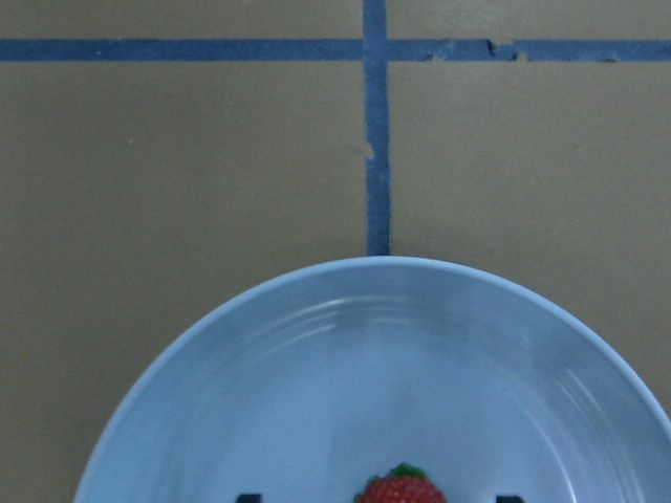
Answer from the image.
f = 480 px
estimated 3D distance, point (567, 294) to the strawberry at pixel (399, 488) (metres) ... 0.094
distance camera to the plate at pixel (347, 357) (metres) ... 0.177
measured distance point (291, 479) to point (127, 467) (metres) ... 0.055
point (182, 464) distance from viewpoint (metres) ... 0.166
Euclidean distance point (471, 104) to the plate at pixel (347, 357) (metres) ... 0.113
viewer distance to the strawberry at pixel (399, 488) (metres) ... 0.165
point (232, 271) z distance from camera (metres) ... 0.185
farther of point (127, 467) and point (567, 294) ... point (567, 294)
